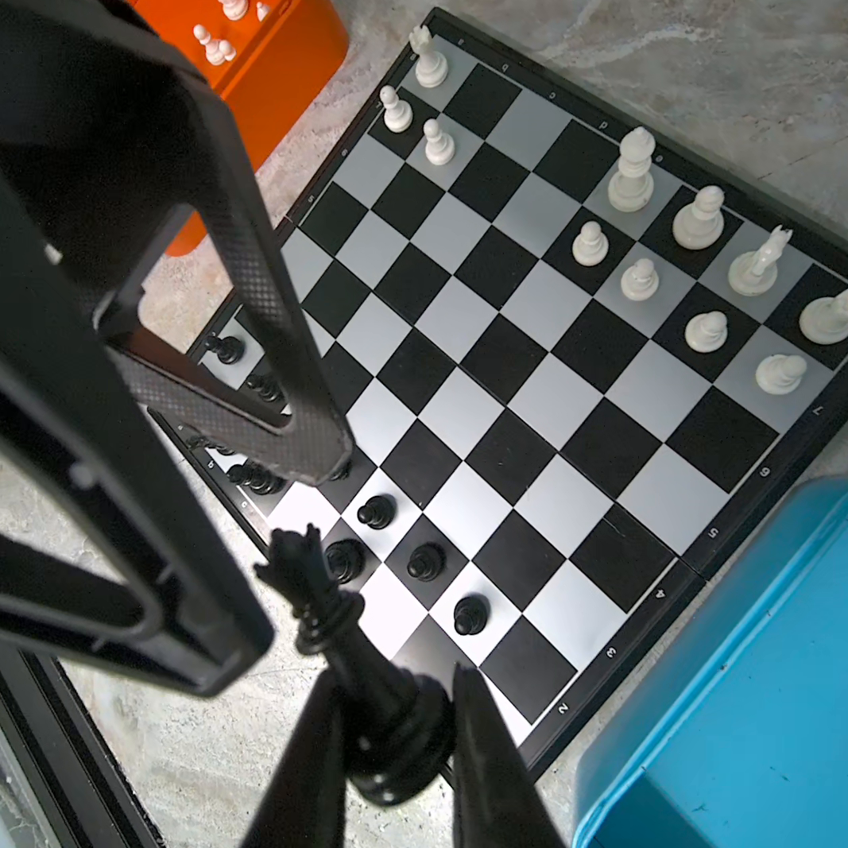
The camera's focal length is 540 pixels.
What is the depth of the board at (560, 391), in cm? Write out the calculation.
True size ≈ 27.5 cm
Endpoints: (309, 185), (741, 540)
Size in pixels = √((741 - 309)² + (540 - 185)²) = 559 px
Distance from the camera = focal length × true size / size in pixels = 540 × 27.5 / 559 = 26.6 cm
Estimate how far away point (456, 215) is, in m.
0.285
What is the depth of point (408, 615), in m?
0.262
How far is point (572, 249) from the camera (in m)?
0.262
